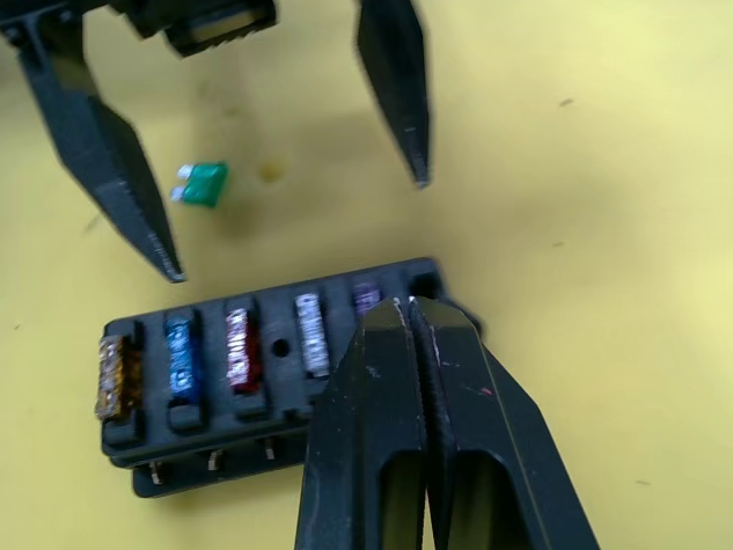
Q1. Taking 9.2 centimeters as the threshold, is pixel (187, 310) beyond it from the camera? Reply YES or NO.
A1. YES

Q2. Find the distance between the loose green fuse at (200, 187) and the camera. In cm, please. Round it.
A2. 16 centimeters.

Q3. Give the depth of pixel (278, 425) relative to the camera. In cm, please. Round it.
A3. 11 centimeters.

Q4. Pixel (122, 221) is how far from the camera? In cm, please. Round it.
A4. 12 centimeters from the camera.

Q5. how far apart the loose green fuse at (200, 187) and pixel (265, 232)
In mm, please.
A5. roughly 29 millimeters

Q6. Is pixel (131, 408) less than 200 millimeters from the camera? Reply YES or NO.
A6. YES

